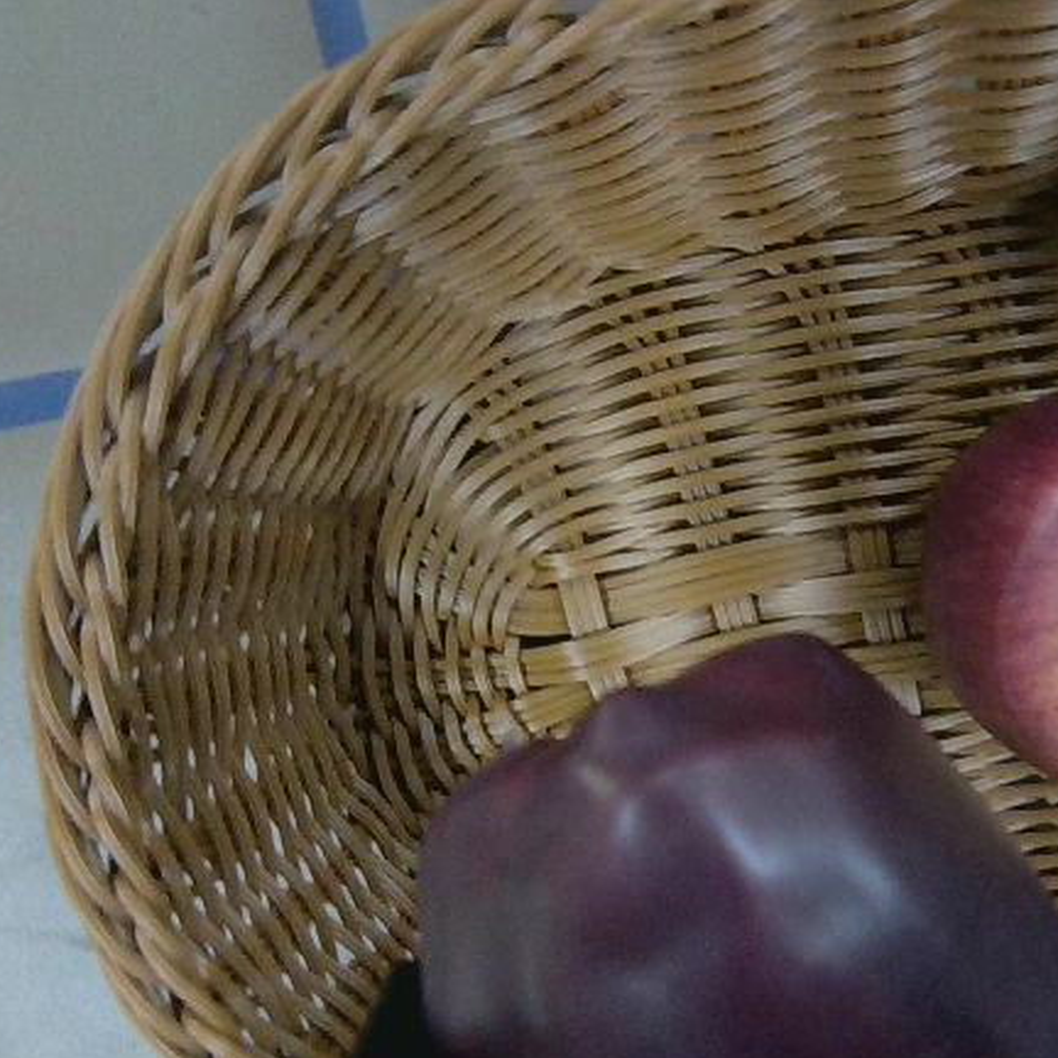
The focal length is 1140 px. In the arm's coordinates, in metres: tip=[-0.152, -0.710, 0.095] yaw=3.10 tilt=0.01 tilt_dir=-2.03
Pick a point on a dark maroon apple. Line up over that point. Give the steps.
Dark maroon apple: pixel (733, 931)
Going straight down, the gripper lands at: (755, 992)
Gap right in the picture ≈ -0.004 m
Gap up in the picture ≈ 0.024 m
Picture right, in the arm's axes = (cos(yaw), sin(yaw)) = (cos(3.10), sin(3.10)) = (-0.999, 0.042)
Picture up, in the arm's axes = (-sin(yaw), cos(yaw)) = (-0.042, -0.999)
Move = gap right × picture right + gap up × picture up = -0.004 × (-0.999, 0.042) + 0.024 × (-0.042, -0.999) = (0.003, -0.024) m
Target = tip + move = (-0.152, -0.710) + (0.003, -0.024) = (-0.149, -0.734) m
Distance to move = √(0.003² + (-0.024)²) = 0.024 m
Lined up to begin with (within 0.02 m)? 0.024 ≥ 0.02, so no
